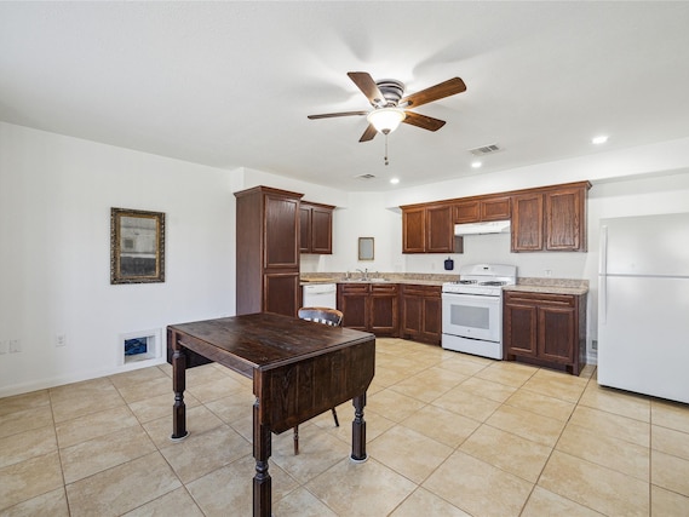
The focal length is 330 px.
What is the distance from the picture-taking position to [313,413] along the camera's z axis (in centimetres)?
168

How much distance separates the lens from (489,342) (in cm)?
411

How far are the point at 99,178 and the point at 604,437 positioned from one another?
16.8ft

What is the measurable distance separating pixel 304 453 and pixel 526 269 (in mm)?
3755

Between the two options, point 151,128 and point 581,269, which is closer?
point 151,128

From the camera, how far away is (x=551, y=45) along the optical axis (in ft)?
6.13

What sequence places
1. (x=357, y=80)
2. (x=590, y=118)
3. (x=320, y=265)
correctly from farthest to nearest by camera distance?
(x=320, y=265) > (x=590, y=118) > (x=357, y=80)

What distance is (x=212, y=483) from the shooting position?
1.87m

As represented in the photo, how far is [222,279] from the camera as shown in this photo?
4521 mm

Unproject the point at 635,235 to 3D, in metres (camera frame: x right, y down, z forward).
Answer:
(2.67, -0.21, 3.00)

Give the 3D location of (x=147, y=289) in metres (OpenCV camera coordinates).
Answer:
(-2.31, 0.37, 3.86)

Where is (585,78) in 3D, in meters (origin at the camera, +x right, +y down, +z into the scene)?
(1.62, -1.21, 2.19)

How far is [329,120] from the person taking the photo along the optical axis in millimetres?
2923

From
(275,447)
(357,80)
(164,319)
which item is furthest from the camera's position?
(164,319)

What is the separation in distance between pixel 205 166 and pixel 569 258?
15.9 ft

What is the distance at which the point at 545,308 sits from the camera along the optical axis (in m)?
3.75

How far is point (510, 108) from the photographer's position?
2649 millimetres

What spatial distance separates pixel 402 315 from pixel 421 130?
9.69ft

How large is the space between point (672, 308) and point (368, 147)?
316 cm

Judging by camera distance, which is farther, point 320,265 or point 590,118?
point 320,265

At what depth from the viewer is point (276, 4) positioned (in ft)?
5.23

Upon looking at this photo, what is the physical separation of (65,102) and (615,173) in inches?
208

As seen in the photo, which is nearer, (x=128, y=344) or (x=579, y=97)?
(x=579, y=97)
